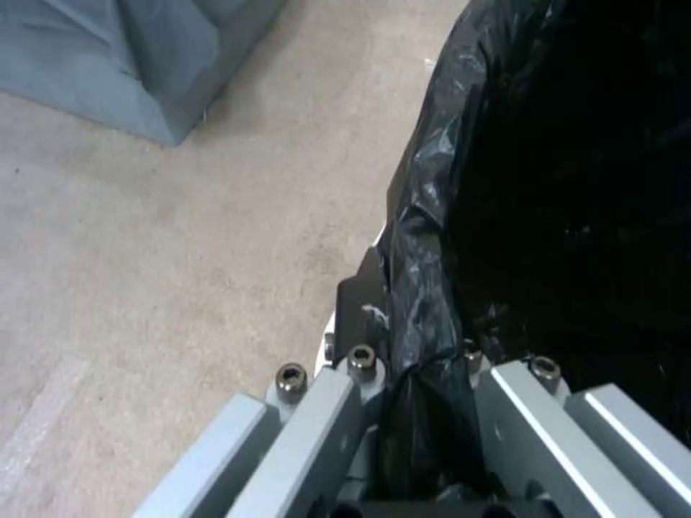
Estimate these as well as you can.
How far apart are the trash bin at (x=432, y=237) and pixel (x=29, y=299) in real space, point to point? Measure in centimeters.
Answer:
approx. 68.9 centimeters
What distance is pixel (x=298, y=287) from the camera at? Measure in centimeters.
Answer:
approx. 53.9 centimeters
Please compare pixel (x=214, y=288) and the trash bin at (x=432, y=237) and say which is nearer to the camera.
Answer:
the trash bin at (x=432, y=237)
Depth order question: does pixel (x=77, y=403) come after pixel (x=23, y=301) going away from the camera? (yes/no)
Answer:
no
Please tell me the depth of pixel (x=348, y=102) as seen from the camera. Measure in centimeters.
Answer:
approx. 72.2 centimeters
